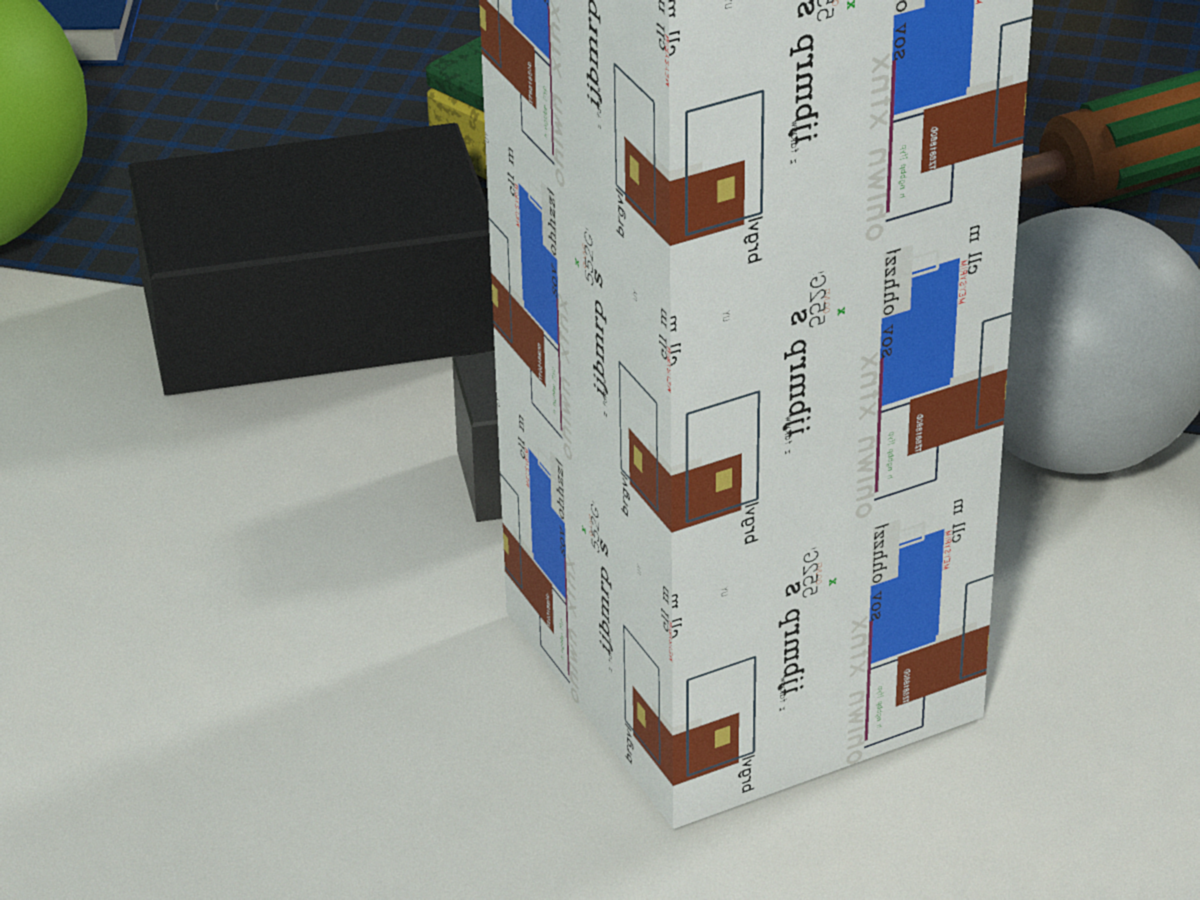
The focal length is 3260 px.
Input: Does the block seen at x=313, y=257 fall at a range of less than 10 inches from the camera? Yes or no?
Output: No.
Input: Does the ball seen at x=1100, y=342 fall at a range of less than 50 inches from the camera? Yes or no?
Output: Yes.
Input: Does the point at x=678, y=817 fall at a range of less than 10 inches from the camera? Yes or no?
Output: No.
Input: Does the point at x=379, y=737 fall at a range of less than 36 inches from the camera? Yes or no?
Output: Yes.
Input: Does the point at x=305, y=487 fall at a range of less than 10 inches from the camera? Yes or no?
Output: No.
